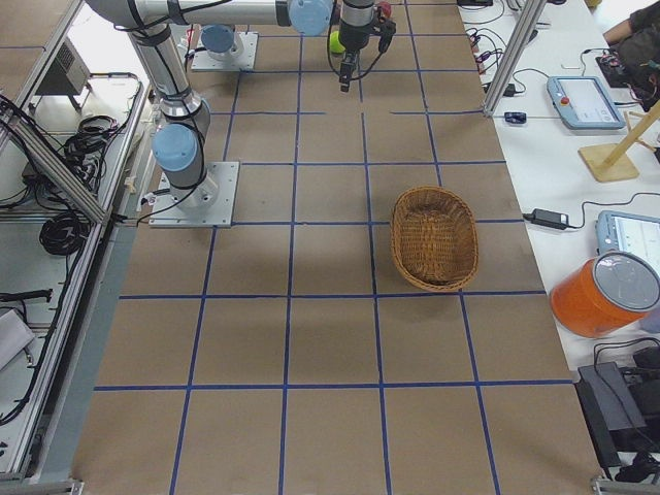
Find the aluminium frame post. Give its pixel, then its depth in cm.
(526, 25), 110.8 cm
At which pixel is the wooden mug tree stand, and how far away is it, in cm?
(608, 163), 136.7 cm
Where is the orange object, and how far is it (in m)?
(607, 293), 0.920 m
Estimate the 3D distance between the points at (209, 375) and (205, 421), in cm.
10.4
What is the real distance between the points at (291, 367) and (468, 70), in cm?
133.9
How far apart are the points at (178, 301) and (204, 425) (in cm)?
33.3
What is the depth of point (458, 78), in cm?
151.4
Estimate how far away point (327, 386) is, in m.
0.945
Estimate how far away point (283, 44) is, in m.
1.636
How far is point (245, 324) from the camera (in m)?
1.028
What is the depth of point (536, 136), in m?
1.461
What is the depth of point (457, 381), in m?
0.950
